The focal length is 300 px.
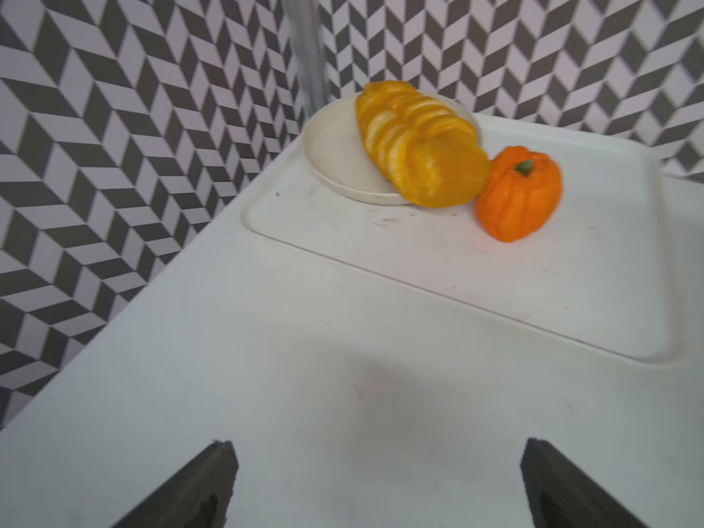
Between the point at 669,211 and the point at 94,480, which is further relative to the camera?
the point at 669,211

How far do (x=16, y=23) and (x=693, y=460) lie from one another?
19.42 inches

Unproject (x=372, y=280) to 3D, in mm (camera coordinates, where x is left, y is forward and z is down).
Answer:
(-19, 270, 15)

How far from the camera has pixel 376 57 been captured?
41.1 cm

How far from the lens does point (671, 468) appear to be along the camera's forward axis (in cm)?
17.3

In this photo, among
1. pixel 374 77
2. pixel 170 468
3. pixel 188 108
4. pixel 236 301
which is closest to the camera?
pixel 170 468

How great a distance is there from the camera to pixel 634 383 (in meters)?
0.20

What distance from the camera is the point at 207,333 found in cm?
25.6

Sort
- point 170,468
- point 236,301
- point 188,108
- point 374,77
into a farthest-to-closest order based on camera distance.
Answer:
point 374,77, point 188,108, point 236,301, point 170,468

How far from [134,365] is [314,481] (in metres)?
0.18

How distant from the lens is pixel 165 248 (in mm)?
330

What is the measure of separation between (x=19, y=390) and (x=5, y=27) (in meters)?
0.25

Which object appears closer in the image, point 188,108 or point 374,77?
point 188,108

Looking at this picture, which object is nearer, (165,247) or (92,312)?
(92,312)

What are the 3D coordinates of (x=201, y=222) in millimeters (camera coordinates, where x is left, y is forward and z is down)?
(185, 365, -46)

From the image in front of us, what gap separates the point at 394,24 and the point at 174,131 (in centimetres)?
28.9

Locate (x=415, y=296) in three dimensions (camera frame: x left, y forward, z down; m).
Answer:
(-0.055, 0.256, 0.028)

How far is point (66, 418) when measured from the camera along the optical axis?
0.23 m

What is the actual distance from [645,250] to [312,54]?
1.447 ft

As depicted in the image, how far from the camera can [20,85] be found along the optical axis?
0.20m

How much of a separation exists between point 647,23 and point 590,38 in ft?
0.14

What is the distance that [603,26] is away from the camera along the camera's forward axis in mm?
298

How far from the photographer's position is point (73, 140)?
0.770 feet
